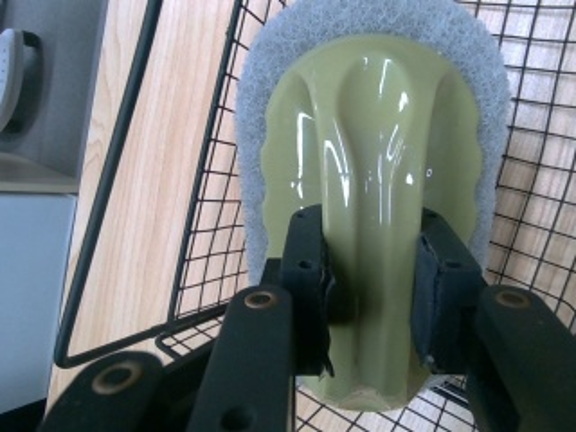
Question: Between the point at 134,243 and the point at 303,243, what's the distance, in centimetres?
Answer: 25.6 centimetres

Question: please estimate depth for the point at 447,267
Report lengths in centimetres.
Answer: 7.4 centimetres

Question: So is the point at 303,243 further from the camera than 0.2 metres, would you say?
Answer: no

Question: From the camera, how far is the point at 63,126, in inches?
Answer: 59.4 inches

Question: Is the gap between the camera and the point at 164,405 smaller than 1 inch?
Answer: no

